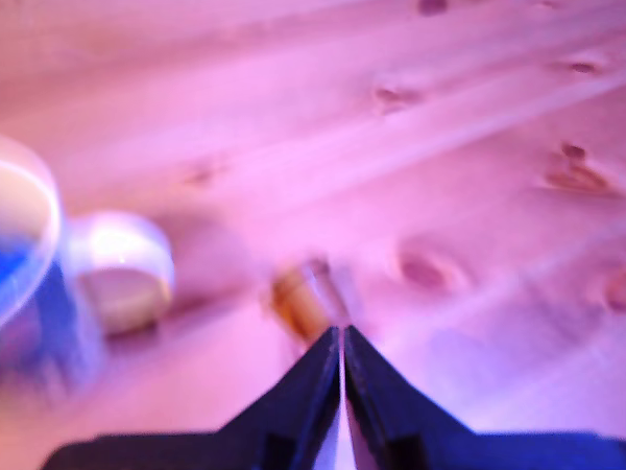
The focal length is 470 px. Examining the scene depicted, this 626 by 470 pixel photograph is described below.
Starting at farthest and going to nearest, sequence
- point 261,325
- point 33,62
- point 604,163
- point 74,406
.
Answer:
point 604,163 > point 33,62 > point 261,325 > point 74,406

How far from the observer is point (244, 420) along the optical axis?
81 millimetres

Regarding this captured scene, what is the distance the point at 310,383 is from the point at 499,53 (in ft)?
0.917

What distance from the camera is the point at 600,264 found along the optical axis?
0.230 metres

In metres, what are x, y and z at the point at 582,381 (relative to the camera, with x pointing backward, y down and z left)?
(-0.199, 0.062, -0.115)

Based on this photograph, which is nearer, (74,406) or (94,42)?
(74,406)

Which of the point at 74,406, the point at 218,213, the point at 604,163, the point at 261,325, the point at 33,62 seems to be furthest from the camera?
the point at 604,163

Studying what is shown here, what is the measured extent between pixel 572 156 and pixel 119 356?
0.252 metres

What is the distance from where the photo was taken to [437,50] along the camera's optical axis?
29.3cm

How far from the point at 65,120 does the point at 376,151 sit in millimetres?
149

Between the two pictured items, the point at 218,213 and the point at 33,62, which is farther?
the point at 33,62

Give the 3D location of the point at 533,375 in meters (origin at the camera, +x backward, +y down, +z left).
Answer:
(-0.197, 0.059, -0.093)

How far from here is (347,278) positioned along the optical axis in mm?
205

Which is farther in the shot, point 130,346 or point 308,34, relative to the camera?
point 308,34

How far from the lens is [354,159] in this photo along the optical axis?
23.9 cm

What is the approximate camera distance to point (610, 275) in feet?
0.750

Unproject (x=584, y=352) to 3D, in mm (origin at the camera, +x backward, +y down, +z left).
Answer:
(-206, 52, -119)

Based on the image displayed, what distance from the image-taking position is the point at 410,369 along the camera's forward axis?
189 mm

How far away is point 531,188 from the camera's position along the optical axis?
9.76 inches

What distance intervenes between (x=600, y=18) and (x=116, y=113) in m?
0.339

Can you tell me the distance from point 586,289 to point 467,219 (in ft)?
0.209

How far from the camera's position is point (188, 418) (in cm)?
16.7

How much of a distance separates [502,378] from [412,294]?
49mm
